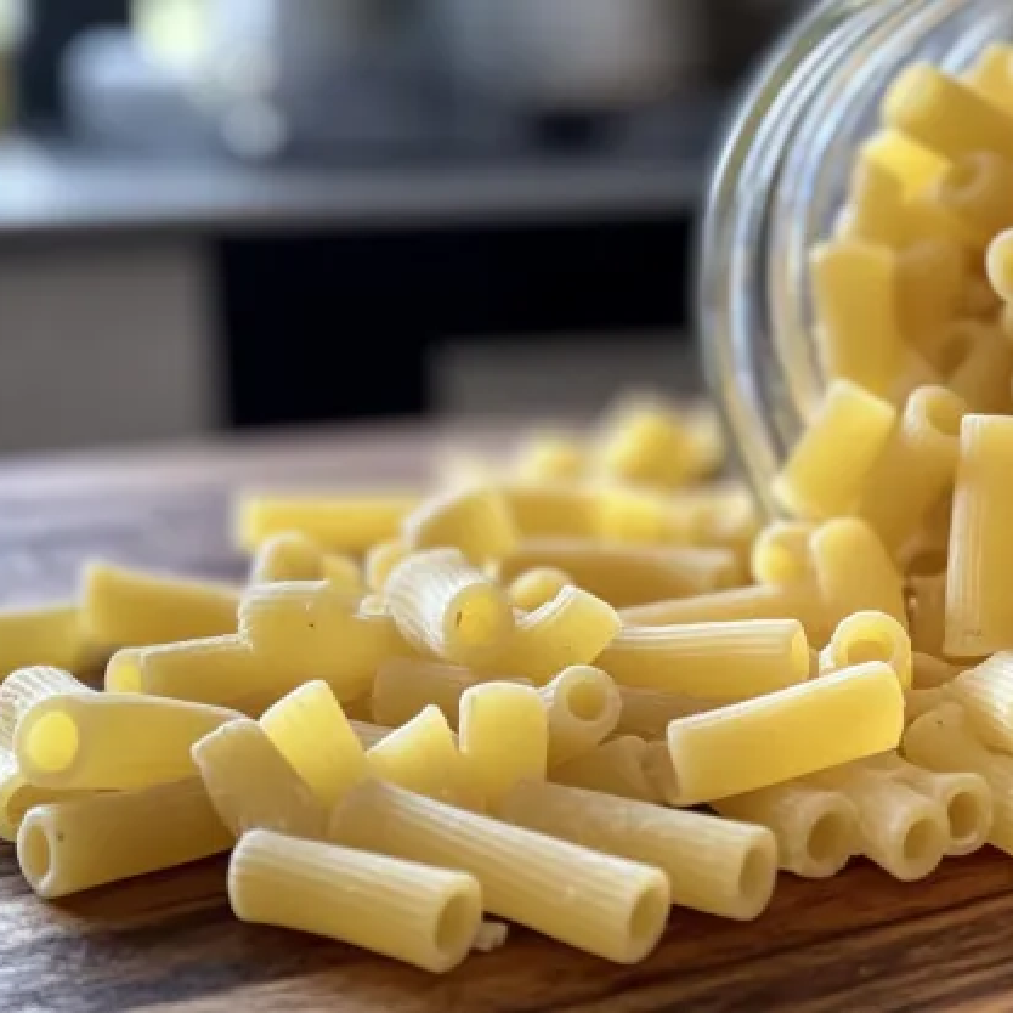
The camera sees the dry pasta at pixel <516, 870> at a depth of 30.2 centimeters.
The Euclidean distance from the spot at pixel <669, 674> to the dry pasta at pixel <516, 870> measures 4.9 centimeters.
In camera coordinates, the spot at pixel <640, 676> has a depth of 34.8 centimeters.
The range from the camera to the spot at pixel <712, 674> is 34.3 centimeters.
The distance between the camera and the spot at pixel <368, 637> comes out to 35.2 centimeters.
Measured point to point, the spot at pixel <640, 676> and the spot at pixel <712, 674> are 1.0 centimeters apart.
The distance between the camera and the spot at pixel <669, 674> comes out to 34.6 centimeters.
